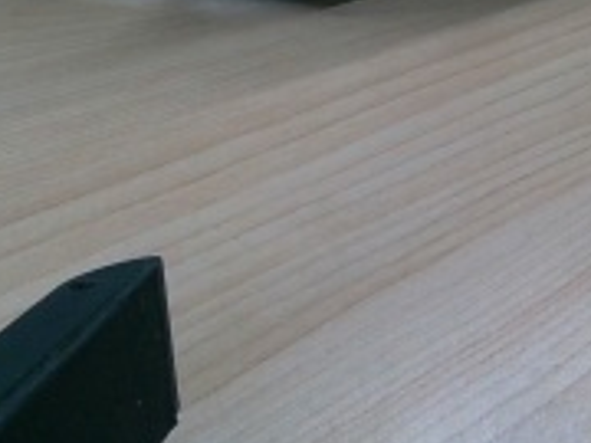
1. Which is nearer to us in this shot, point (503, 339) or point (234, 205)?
point (503, 339)
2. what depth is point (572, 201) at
196 mm
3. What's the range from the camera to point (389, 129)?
220 mm
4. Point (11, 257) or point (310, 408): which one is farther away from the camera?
point (11, 257)
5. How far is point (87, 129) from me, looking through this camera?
220 mm
